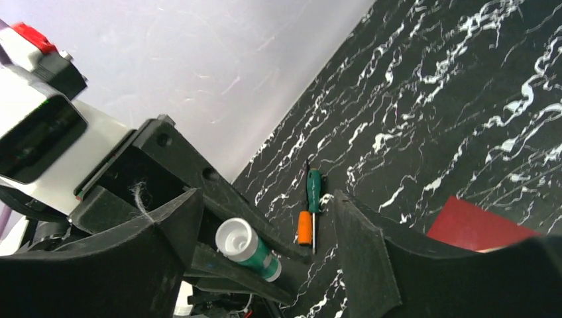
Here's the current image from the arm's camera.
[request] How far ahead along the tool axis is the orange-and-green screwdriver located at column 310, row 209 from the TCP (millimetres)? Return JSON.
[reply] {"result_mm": 201}
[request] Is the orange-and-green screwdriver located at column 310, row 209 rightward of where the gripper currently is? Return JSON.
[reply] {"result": true}
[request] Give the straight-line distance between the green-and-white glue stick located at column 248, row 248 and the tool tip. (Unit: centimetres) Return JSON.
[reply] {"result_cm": 2.8}
